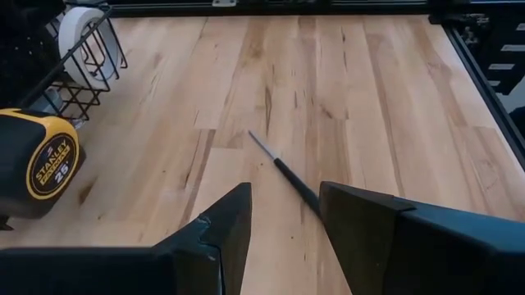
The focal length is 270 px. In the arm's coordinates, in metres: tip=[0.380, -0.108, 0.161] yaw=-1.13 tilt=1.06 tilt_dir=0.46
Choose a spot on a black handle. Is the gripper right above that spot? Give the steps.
Black handle: pixel (308, 196)
Going straight down, the gripper lands at: (285, 293)
Offset right in the image ≈ 0.030 m
Offset up in the image ≈ 0.091 m
Image right, in the arm's axes = (cos(yaw), sin(yaw)) = (cos(-1.13), sin(-1.13)) = (0.427, -0.904)
Image up, in the arm's axes = (-sin(yaw), cos(yaw)) = (0.904, 0.427)
Move = offset right × image right + offset up × image up = 0.030 × (0.427, -0.904) + 0.091 × (0.904, 0.427) = (0.095, 0.012) m
Goal = tip + move = (0.380, -0.108) + (0.095, 0.012) = (0.475, -0.096) m
Length of the move = √(0.095² + 0.012²) = 0.096 m
Lined up (within 0.02 m)? 0.096 ≥ 0.02, so no
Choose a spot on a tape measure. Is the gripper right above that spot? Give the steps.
Tape measure: pixel (43, 156)
Going straight down, the gripper lands at: (285, 293)
Offset right in the image ≈ -0.195 m
Offset up in the image ≈ 0.081 m
Image right, in the arm's axes = (cos(yaw), sin(yaw)) = (cos(-1.13), sin(-1.13)) = (0.427, -0.904)
Image up, in the arm's axes = (-sin(yaw), cos(yaw)) = (0.904, 0.427)
Move = offset right × image right + offset up × image up = -0.195 × (0.427, -0.904) + 0.081 × (0.904, 0.427) = (-0.010, 0.211) m
Goal = tip + move = (0.380, -0.108) + (-0.010, 0.211) = (0.370, 0.103) m
Length of the move = √((-0.010)² + 0.211²) = 0.211 m
Lined up (within 0.02 m)? 0.211 ≥ 0.02, so no
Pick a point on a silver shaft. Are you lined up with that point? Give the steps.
Silver shaft: pixel (252, 134)
Going straight down, the gripper lands at: (285, 293)
Offset right in the image ≈ -0.034 m
Offset up in the image ≈ 0.188 m
Image right, in the arm's axes = (cos(yaw), sin(yaw)) = (cos(-1.13), sin(-1.13)) = (0.427, -0.904)
Image up, in the arm's axes = (-sin(yaw), cos(yaw)) = (0.904, 0.427)
Move = offset right × image right + offset up × image up = -0.034 × (0.427, -0.904) + 0.188 × (0.904, 0.427) = (0.155, 0.111) m
Goal = tip + move = (0.380, -0.108) + (0.155, 0.111) = (0.535, 0.003) m
Length of the move = √(0.155² + 0.111²) = 0.191 m
Lined up (within 0.02 m)? 0.191 ≥ 0.02, so no
